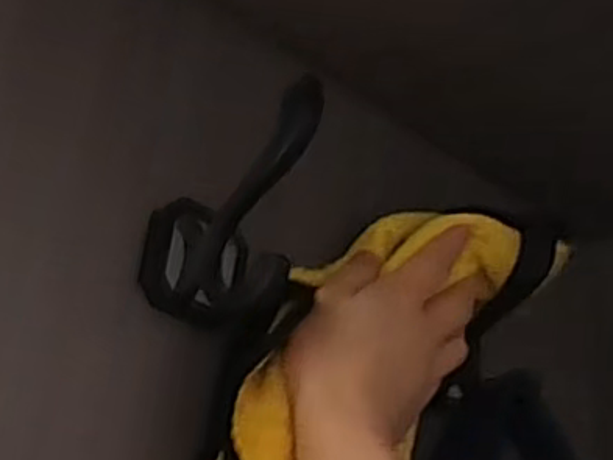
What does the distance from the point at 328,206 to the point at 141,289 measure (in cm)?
14.4

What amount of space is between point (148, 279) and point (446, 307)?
16.7 centimetres

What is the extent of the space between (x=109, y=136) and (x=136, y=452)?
143 mm

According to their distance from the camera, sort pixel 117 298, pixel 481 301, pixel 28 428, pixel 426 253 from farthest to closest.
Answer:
pixel 481 301 → pixel 426 253 → pixel 117 298 → pixel 28 428

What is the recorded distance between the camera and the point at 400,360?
43.7 centimetres

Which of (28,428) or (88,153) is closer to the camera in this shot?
(28,428)

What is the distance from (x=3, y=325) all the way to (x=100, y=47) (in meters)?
0.137

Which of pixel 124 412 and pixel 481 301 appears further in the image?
pixel 481 301

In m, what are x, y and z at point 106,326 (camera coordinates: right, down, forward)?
(-0.087, 0.042, 0.393)

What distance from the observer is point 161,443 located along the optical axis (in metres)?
0.399

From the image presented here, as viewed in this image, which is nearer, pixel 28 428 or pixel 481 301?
pixel 28 428

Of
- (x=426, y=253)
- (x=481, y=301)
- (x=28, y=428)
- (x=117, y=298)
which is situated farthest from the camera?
(x=481, y=301)

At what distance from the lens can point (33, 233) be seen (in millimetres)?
376

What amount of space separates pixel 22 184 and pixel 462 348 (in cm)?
25.2

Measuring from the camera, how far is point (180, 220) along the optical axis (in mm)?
428

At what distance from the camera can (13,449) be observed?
35.1 centimetres

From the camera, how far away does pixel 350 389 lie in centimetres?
40.0

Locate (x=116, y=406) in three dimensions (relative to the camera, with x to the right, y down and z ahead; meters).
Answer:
(-0.082, 0.076, 0.387)

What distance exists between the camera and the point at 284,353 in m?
0.426

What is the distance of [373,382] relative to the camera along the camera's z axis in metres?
0.408

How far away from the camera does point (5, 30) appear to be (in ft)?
1.247

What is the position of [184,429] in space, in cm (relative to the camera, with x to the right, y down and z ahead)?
(-5.5, 9.0, 40.7)

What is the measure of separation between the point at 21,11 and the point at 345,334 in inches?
8.03
